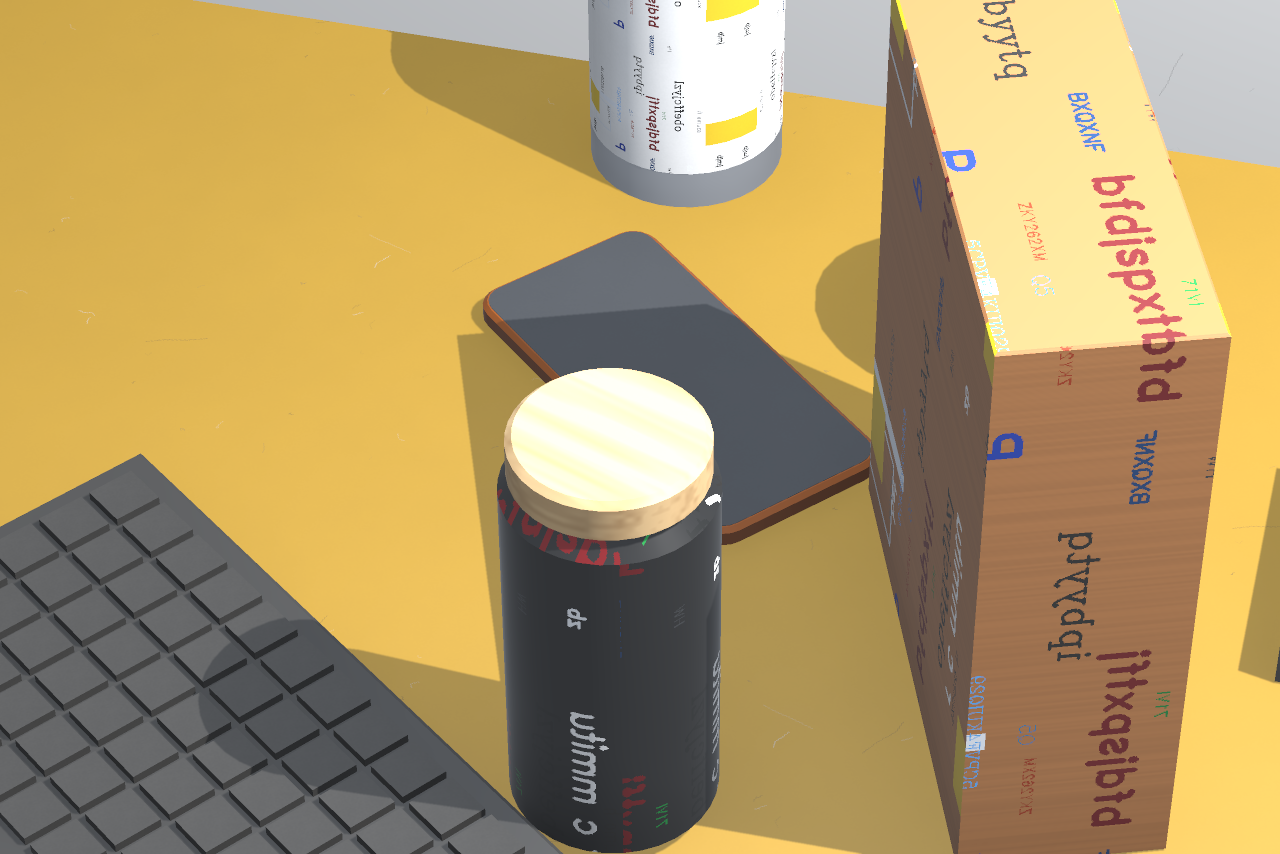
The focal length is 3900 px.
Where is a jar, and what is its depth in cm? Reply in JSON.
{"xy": [611, 609], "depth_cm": 107.7}
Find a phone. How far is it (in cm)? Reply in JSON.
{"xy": [698, 351], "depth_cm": 130.6}
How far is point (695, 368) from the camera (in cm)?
129.9
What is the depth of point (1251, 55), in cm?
176.9
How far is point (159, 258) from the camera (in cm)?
135.6
